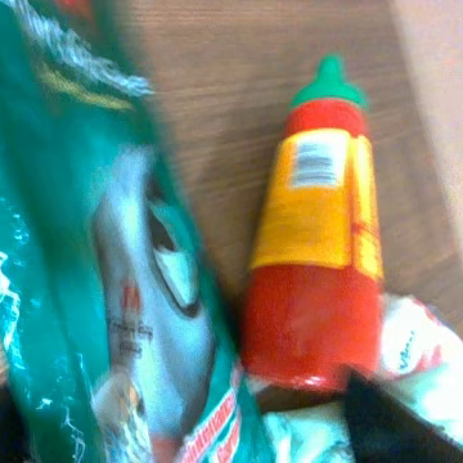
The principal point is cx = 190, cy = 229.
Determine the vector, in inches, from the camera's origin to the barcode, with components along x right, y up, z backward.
(2.2, 1.0, -7.6)
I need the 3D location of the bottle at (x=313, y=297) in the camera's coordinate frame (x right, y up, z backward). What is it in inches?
(1.9, -1.1, -6.6)
